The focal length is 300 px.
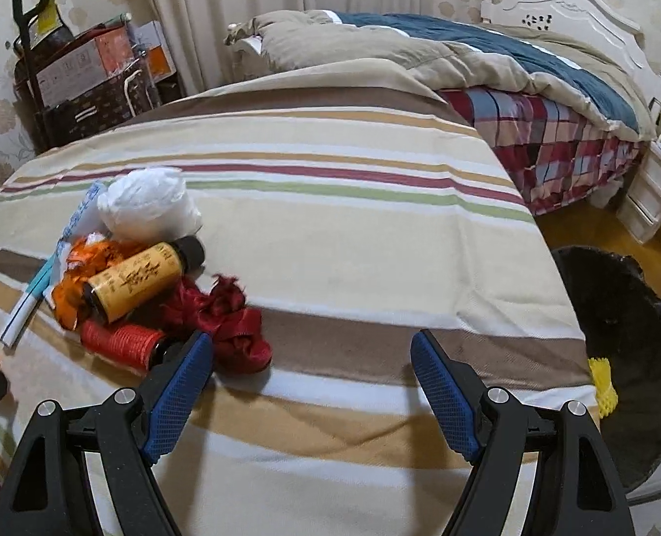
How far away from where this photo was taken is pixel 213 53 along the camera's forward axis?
1.418 metres

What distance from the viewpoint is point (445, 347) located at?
5.05 inches

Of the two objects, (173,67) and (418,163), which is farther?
(173,67)

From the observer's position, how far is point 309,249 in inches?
6.71

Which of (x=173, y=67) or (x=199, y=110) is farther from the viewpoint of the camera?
(x=173, y=67)

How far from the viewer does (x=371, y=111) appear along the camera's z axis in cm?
28.7

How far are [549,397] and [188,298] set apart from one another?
0.585ft

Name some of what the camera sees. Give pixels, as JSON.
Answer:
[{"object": "black bin", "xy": [631, 331]}]

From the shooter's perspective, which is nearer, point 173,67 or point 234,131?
point 234,131

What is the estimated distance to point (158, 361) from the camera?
0.366ft

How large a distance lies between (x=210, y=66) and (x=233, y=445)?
202.8 cm

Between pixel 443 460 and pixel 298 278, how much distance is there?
0.113 metres

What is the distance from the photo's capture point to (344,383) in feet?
0.401

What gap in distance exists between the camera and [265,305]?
0.148 m

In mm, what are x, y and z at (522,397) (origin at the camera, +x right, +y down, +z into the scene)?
(88, 59, 109)

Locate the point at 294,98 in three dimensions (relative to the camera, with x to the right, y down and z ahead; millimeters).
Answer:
(-39, -192, 304)

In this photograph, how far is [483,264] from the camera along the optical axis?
0.158m

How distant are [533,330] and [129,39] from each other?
5.851ft
